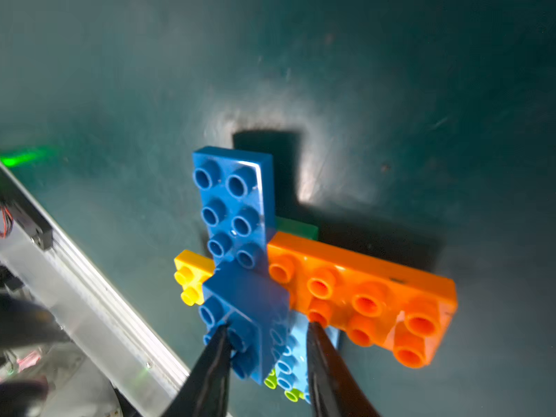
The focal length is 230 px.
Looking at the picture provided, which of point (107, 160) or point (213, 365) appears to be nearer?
point (213, 365)

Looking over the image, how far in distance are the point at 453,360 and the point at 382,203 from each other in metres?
0.077

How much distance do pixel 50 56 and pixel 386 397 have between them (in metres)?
0.282

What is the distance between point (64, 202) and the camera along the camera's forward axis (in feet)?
0.733

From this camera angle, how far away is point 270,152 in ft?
0.339

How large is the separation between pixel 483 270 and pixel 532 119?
0.048 m

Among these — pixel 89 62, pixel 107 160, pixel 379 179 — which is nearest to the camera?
pixel 379 179

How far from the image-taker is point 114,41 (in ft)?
0.367

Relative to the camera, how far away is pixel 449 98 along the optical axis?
0.073 m

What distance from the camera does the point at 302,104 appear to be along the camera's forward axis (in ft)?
0.294

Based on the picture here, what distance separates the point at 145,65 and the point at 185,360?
0.911ft

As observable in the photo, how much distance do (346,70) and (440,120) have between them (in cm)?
3.2

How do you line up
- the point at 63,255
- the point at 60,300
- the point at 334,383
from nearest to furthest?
the point at 334,383 → the point at 63,255 → the point at 60,300

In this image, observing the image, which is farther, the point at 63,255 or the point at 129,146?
the point at 63,255

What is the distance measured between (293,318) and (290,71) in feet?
0.311

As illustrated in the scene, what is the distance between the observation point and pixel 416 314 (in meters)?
0.077

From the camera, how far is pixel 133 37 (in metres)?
0.106

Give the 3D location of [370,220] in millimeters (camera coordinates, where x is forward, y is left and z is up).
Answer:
(98, -37, -5)

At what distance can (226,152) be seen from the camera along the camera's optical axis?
0.295ft

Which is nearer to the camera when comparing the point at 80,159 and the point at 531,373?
the point at 531,373

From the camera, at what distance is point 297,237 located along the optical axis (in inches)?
3.86

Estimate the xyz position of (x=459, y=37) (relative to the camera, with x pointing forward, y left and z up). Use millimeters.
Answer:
(66, -48, 43)

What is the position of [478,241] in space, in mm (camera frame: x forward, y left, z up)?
(86, -68, -11)
